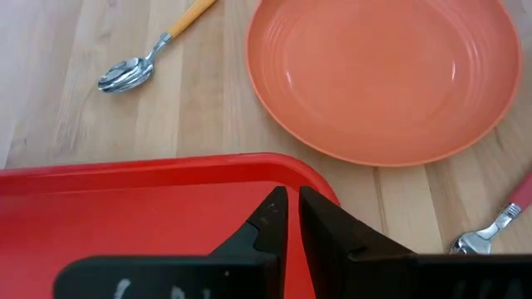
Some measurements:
**Question:** To get my fingers lined up with the spoon at (128,74), which way and how far do I move sideways (centimeters)? Answer in JSON. Use signs: + is right.
**Answer:** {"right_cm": -16.1}

**Question:** The red tray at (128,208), left of the hand or right of it? Answer in JSON.
**Answer:** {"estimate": "left"}

**Question:** how far left or right do the fingers have to go to be in line with the orange handle at (187,17)
Answer in centimeters. Answer in JSON. Count right as positive.
**Answer:** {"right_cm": -10.6}

**Question:** Find how much the spoon at (128,74) is above or below the end effector axis, per the wrist camera. Answer in centimeters. Answer in JSON. Count down as positive.
**Answer:** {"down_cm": -3.6}

**Question:** Tell me whether the red tray is above or below the gripper axis in the wrist view, and how far. Answer in centimeters. Answer in JSON. Count down as positive.
**Answer:** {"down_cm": 8.5}

**Question:** vertical gripper-frame offset to the orange handle at (187,17) (centimeters)? Answer in JSON. Count down as positive.
**Answer:** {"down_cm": -9.8}

